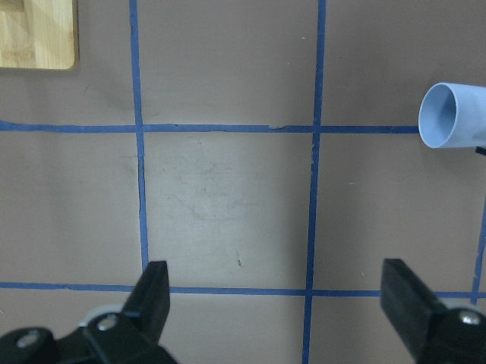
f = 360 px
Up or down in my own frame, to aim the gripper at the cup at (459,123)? Shift up.
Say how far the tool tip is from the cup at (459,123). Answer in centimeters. About 33.9 centimeters straight-line.
